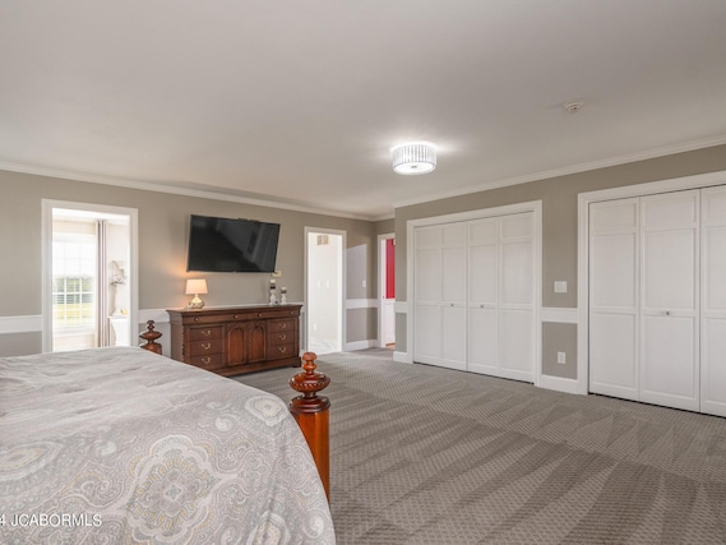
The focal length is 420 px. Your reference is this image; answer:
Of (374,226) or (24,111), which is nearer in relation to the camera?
(24,111)

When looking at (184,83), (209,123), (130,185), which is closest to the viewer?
(184,83)

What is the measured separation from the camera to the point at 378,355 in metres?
6.76

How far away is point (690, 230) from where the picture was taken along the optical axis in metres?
3.70

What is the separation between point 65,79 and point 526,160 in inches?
148

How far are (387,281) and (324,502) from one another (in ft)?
21.2

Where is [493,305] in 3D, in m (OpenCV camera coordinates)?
(1.61, 0.41, 5.16)

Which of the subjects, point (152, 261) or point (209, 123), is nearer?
point (209, 123)

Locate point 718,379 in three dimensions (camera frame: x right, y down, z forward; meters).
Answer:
(3.07, 0.92, 3.57)

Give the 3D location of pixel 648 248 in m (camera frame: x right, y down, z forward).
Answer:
(2.71, -0.23, 3.93)

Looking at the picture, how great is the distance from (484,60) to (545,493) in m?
2.41

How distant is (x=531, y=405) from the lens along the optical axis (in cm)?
398

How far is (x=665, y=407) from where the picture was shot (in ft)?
12.6

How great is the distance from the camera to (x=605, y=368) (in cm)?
425

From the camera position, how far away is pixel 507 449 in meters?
2.91

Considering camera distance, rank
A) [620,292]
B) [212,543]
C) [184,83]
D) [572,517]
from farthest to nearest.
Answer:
1. [620,292]
2. [184,83]
3. [572,517]
4. [212,543]

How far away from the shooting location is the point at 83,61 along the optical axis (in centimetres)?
229

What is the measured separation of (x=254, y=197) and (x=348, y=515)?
15.4ft

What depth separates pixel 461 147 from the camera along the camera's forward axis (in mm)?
3731

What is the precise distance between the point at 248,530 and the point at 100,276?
633cm

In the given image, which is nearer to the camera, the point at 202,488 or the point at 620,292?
the point at 202,488

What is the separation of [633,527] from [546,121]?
2.62 m

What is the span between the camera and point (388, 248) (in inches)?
316
